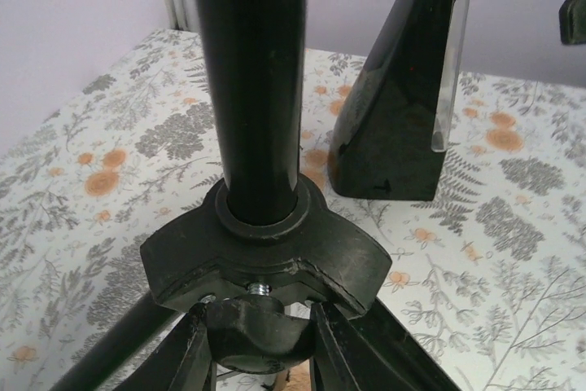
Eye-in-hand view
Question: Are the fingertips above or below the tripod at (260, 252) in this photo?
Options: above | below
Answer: below

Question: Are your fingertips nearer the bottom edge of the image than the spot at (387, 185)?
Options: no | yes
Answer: yes

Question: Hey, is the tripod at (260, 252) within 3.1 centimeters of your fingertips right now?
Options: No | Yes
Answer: Yes

